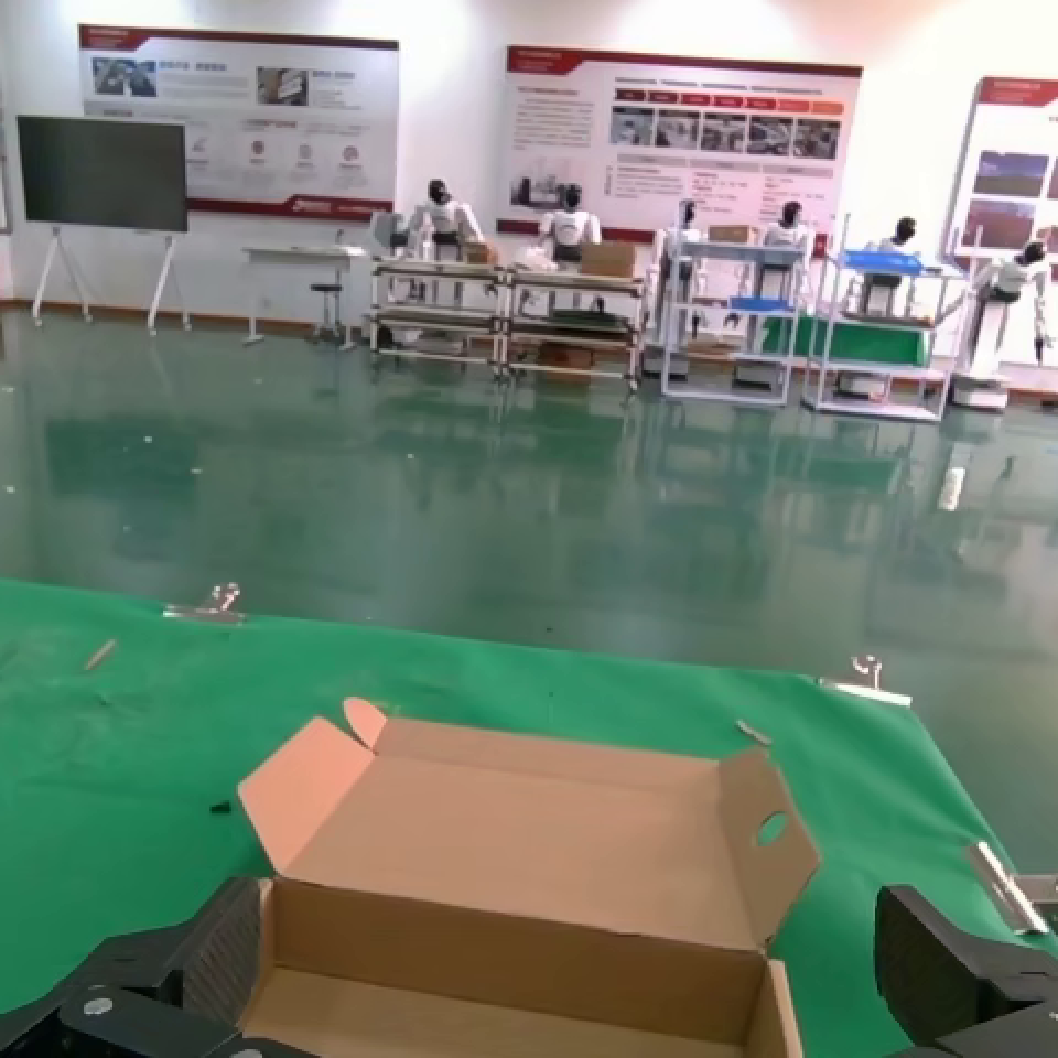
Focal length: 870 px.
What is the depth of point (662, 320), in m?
4.92
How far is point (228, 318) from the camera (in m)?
5.47
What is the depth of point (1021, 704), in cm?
198.2
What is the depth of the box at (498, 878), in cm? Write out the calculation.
True size ~ 25.5 cm
Edge pixels: (274, 878), (807, 878)
Size in the image = 807 - 274 = 533 px
Depth = focal length * true size / size in the image = 870 * 25.5 / 533 = 41.6 cm
